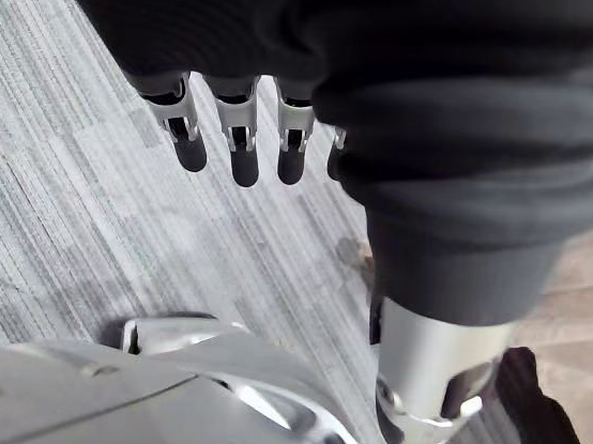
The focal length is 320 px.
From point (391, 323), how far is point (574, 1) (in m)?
0.074

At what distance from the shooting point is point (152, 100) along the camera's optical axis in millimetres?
127

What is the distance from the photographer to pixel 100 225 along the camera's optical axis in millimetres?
564

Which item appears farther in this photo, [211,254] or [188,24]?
[211,254]

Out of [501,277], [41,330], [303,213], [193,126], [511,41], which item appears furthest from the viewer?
[303,213]

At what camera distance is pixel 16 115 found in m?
0.550

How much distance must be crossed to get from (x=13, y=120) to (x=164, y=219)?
0.942 ft

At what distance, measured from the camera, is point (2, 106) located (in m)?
0.546

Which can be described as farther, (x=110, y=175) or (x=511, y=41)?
(x=110, y=175)

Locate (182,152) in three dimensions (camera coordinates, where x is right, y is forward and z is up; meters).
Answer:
(-0.058, 0.167, 0.036)

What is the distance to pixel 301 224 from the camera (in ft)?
2.208

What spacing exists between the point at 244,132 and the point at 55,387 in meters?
0.162

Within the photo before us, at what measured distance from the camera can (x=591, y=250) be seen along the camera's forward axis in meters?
0.463

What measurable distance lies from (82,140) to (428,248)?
66.1 centimetres

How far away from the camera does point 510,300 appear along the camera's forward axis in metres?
0.066

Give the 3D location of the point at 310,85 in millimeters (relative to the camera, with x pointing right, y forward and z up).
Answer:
(5, 109, 46)

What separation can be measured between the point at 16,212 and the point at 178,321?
311 mm

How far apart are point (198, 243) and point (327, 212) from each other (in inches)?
10.60

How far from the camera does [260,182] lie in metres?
0.659

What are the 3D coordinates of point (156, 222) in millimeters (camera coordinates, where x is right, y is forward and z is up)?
(-251, 590, 0)

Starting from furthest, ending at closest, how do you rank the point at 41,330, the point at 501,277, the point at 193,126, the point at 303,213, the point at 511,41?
the point at 303,213, the point at 41,330, the point at 193,126, the point at 501,277, the point at 511,41

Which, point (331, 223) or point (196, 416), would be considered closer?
point (196, 416)

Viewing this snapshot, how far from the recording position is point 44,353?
0.690ft
